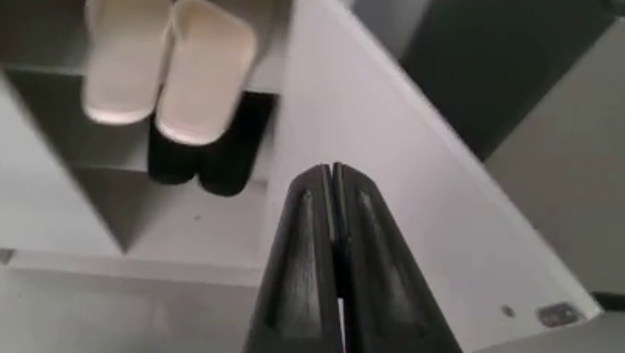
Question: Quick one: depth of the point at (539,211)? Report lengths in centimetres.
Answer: 67.0 centimeters

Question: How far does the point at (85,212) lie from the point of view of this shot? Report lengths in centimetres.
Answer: 74.7 centimeters

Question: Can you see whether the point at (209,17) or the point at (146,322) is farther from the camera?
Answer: the point at (146,322)

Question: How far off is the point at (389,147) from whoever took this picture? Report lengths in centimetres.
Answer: 35.5 centimeters

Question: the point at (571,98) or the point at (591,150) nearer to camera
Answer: the point at (571,98)

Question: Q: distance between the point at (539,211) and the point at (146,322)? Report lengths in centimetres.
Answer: 80.5 centimeters

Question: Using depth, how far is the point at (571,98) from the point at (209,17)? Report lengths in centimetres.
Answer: 37.0 centimeters

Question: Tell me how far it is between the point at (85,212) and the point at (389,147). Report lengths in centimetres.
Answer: 56.1 centimeters

